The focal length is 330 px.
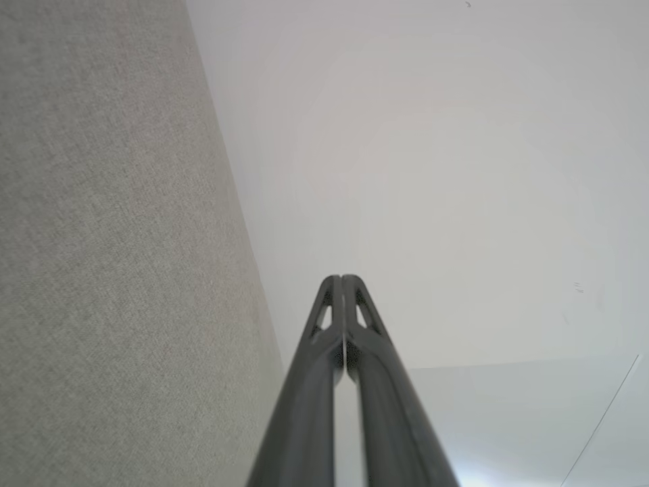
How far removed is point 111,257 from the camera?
0.199m

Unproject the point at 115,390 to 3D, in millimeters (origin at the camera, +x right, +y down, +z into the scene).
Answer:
(-120, 84, 197)

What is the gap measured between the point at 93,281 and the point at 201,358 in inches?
5.15

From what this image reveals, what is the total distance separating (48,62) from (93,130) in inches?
1.49

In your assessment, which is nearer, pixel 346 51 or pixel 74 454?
pixel 74 454

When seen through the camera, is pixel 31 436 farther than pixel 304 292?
No

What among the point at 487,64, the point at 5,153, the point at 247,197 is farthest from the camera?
the point at 247,197

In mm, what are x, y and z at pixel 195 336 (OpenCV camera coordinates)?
(-105, 76, 280)

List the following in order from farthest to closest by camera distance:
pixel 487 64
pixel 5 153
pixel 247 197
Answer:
pixel 247 197 > pixel 487 64 > pixel 5 153

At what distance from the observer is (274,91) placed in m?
0.519

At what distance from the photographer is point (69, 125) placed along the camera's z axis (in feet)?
0.574

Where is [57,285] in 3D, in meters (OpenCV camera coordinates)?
(-0.129, 0.020, 0.165)

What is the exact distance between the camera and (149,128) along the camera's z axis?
9.44 inches

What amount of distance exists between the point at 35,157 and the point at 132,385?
0.139 m

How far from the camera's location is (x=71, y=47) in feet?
0.584

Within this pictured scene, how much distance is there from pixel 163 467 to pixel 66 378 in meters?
0.110

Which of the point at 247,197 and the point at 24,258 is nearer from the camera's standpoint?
the point at 24,258

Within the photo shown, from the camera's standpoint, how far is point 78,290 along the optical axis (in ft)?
0.577

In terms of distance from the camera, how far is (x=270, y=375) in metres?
0.486

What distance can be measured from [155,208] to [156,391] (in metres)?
0.125

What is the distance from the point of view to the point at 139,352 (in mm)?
216

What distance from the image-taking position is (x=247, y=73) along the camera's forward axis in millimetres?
508

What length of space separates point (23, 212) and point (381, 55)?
18.24 inches
